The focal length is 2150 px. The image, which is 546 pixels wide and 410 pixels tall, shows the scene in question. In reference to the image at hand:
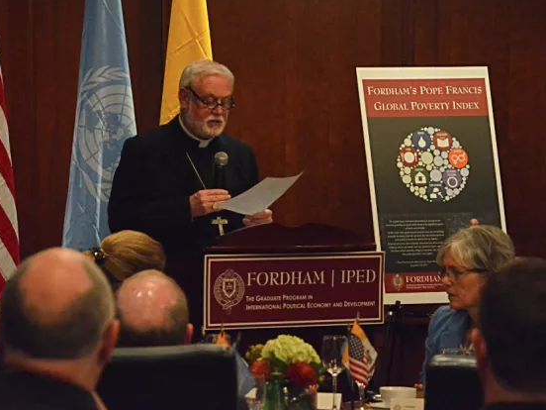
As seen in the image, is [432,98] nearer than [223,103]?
No

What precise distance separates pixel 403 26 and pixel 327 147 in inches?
33.4

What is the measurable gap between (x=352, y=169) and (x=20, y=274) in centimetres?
981

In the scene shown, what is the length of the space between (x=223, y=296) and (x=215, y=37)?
6.39 meters

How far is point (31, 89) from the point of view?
41.2 ft

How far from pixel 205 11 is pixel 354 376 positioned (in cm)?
542

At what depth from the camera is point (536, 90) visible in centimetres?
1308

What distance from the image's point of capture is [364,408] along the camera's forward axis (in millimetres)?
6225

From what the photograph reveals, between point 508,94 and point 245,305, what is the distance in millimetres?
6774

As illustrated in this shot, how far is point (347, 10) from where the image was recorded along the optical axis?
12.8 metres

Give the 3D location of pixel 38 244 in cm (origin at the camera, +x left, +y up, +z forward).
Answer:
(137, -23, 1258)

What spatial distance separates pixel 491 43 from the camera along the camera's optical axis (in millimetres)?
12993

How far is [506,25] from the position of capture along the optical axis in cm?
1301

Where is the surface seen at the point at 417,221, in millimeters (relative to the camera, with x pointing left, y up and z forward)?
(-798, -90, 11864)

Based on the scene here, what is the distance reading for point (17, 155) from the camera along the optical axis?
495 inches

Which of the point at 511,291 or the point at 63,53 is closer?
the point at 511,291

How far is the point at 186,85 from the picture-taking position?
29.5 ft

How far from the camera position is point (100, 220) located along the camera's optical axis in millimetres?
10855

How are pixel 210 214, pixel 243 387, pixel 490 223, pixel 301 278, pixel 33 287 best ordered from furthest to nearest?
pixel 490 223 → pixel 210 214 → pixel 301 278 → pixel 243 387 → pixel 33 287

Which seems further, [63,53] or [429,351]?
[63,53]

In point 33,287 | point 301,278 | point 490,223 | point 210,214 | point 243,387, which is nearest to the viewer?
point 33,287

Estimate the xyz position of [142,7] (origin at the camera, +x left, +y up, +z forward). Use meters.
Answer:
(0.77, 1.16, 12.66)

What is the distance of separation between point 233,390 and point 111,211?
5.01 m
